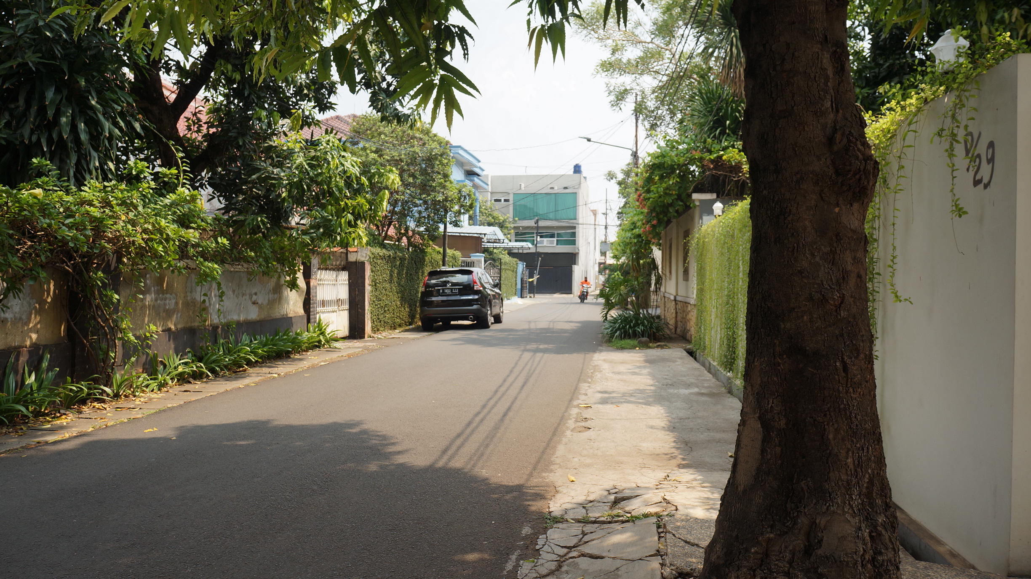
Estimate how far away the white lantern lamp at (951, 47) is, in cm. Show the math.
Opposite edges: (966, 39), (939, 69)
Real span ≈ 25.1 cm
Span in pixels = √((966 − 939)² + (69 − 39)²) = 40 px
Focal length ≈ 690 px
Depth = focal length × real span / span in pixels = 690 × 25.1 / 40 = 433.0 cm
